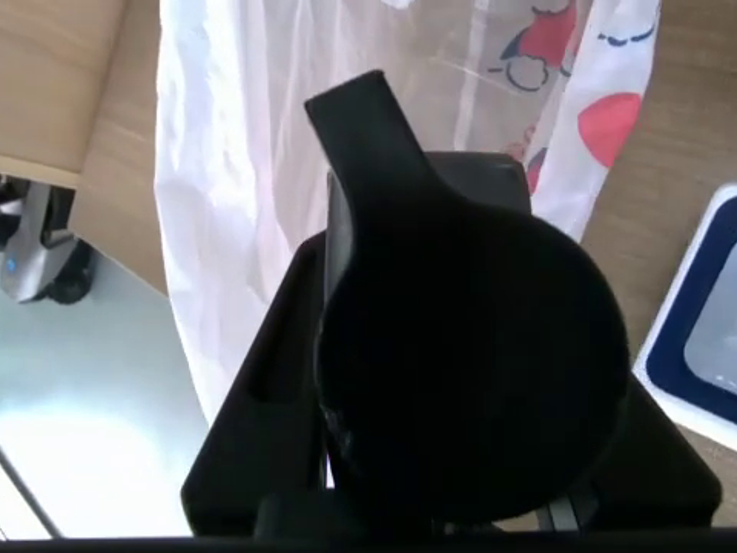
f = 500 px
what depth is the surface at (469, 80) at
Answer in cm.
31.0
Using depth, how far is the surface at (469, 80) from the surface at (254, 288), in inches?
7.2
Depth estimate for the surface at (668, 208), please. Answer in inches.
9.9
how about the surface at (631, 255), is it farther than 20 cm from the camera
yes
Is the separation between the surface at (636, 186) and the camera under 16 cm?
no
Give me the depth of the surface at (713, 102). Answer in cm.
24.6
